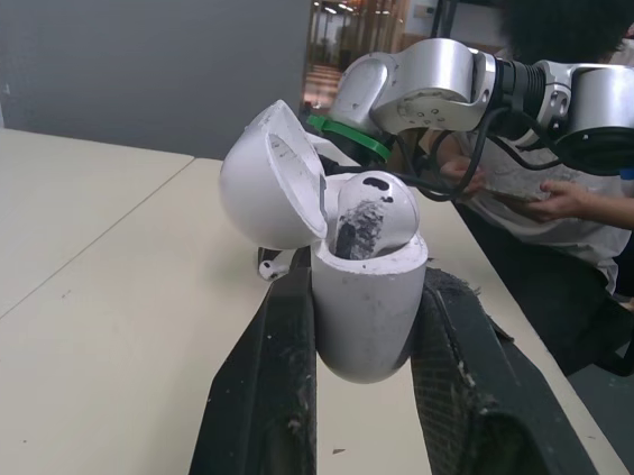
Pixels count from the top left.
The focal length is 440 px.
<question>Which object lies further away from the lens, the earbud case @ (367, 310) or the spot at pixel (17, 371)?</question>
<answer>spot at pixel (17, 371)</answer>
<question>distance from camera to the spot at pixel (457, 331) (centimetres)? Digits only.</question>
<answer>6.6</answer>
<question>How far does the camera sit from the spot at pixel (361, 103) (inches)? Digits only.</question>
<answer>13.6</answer>
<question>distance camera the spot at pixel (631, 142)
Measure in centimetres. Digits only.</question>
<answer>30.1</answer>
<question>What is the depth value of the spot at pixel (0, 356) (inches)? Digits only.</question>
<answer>9.9</answer>
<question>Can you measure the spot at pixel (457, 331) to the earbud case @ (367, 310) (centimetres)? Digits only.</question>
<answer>1.4</answer>
